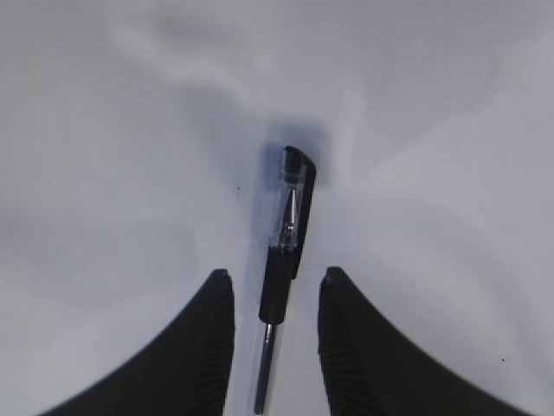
**The point at (215, 240) — depth?**
15.9 cm

**Estimate the real-world distance between the point at (280, 285) and the point at (536, 380).**
13.6 cm

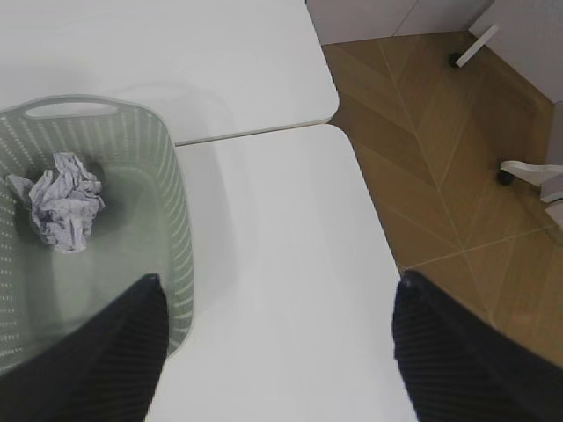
**The point at (125, 63) — depth?**
46.9 cm

**Estimate the real-world distance between the point at (59, 129) and the basket at (177, 202).**
11.5 cm

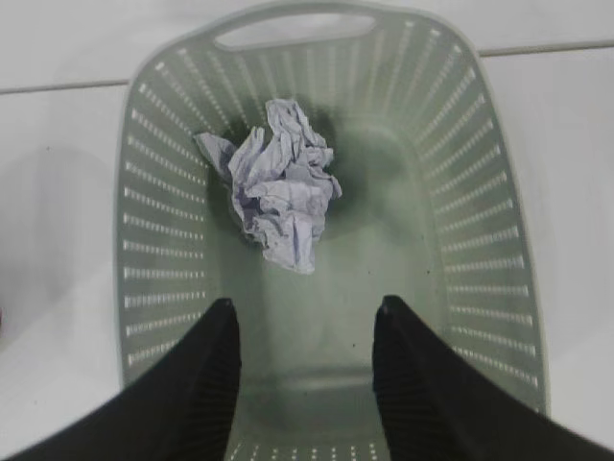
**The point at (509, 91) — depth?**
28.1 cm

**Estimate the real-world distance between the paper at (279, 197) and the point at (470, 109).**
9.3 cm

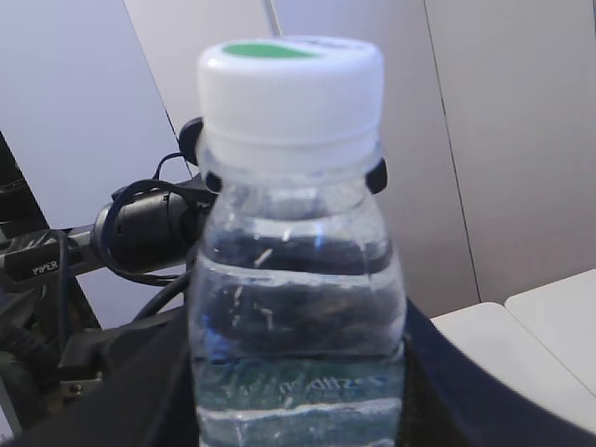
**The bottle at (295, 279) — depth?**
8.8 cm

**Estimate the real-world distance between the bottle at (295, 279) and the point at (330, 317).**
1.0 cm

